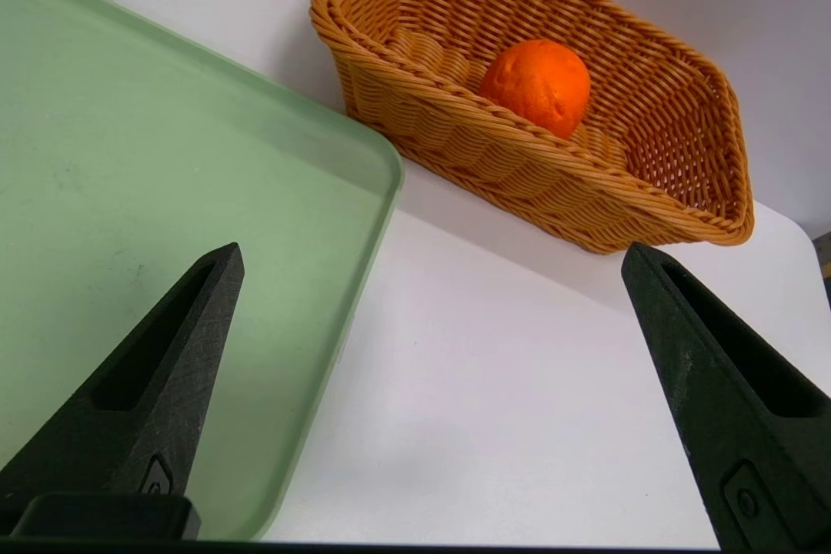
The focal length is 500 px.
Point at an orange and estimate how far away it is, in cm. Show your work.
Position in the image: (535, 79)
Edges: (497, 57), (586, 104)
Size in pixels = √((586 - 497)² + (104 - 57)²) = 101 px
Physical size ≈ 6.5 cm
Depth = focal length × physical size / size in pixels = 500 × 6.5 / 101 = 32.2 cm
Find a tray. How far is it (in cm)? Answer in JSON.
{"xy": [101, 155], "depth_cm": 27.3}
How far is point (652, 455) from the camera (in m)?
0.302
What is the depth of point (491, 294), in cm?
32.0
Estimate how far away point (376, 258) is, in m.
0.304
